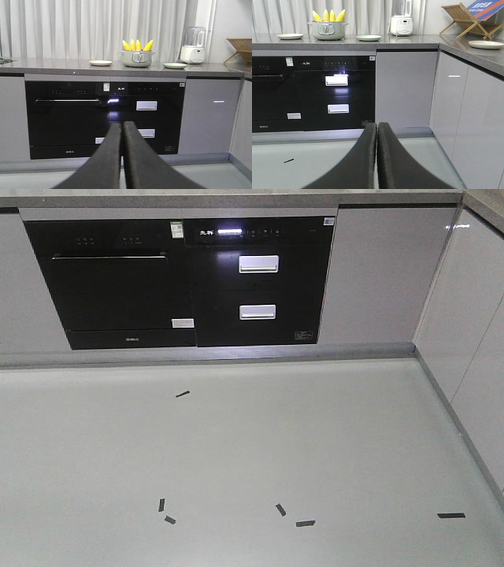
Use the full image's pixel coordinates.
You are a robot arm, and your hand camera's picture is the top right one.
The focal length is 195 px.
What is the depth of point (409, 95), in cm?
158.6
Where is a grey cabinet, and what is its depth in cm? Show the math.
Location: (406, 91)
Edges: (375, 89), (432, 91)
Apparent span = sqrt((432 - 375)**2 + (91 - 89)**2) = 57 px
True span ~ 45.9 cm
Distance from the camera = focal length * true span / apparent span = 195 * 45.9 / 57 = 157.0 cm
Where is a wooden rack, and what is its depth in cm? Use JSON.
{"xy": [465, 19], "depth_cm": 169.3}
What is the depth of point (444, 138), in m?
1.40
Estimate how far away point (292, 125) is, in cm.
160.6
